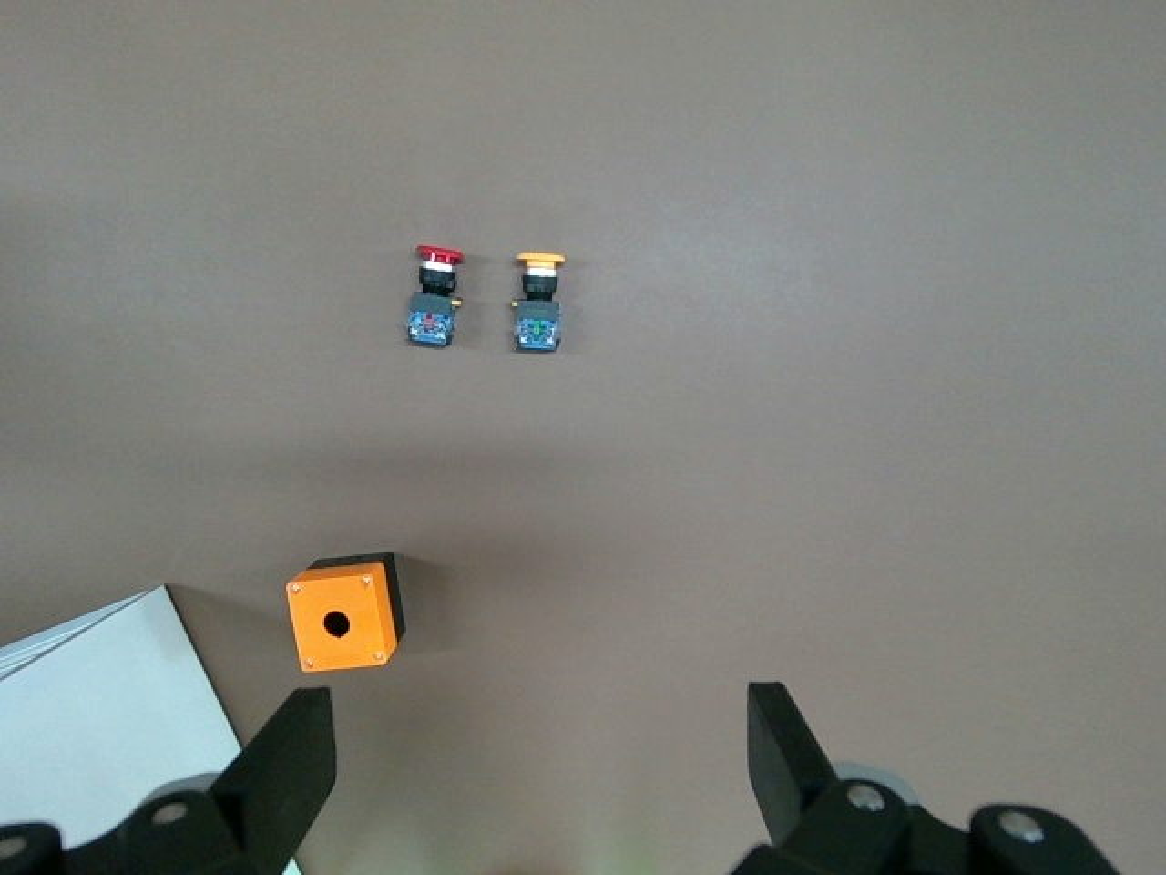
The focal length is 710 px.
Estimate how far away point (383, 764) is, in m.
0.655
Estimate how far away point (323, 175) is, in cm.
57.8
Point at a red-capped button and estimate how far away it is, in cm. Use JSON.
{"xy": [434, 254], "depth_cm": 56.1}
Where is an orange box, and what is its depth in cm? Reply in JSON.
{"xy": [347, 600], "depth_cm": 56.5}
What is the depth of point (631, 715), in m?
0.645
